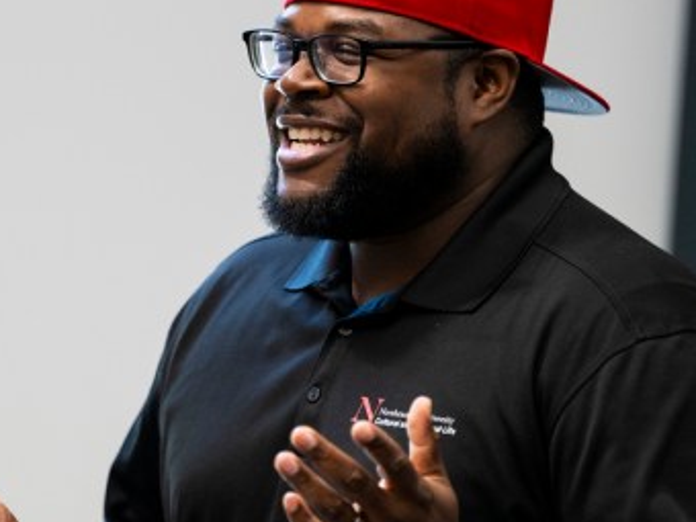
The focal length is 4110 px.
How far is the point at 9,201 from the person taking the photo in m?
5.91

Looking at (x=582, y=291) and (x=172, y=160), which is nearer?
(x=582, y=291)

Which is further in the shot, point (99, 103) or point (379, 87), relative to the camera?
point (99, 103)

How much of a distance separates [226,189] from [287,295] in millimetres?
1927

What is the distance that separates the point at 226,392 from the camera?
4.11 meters

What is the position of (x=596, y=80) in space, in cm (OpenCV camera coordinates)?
(40, -29, 661)

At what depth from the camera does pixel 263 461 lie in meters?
3.93

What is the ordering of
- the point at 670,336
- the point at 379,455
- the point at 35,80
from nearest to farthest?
1. the point at 379,455
2. the point at 670,336
3. the point at 35,80

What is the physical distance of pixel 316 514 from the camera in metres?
3.06

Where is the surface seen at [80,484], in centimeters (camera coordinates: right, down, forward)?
(-39, 32, 596)

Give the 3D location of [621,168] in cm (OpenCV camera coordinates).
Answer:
(44, -15, 666)

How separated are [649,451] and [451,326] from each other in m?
0.42

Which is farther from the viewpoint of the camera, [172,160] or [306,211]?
[172,160]

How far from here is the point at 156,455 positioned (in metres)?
4.43

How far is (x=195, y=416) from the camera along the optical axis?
163 inches

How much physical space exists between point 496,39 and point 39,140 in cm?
204

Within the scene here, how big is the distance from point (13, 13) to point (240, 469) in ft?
6.84

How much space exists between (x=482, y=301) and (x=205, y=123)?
91.9 inches

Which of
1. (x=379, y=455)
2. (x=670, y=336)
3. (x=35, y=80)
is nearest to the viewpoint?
(x=379, y=455)

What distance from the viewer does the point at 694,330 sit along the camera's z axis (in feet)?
11.7

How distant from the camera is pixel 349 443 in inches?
149

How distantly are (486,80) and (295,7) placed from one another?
0.66ft

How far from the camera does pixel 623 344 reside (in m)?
3.56
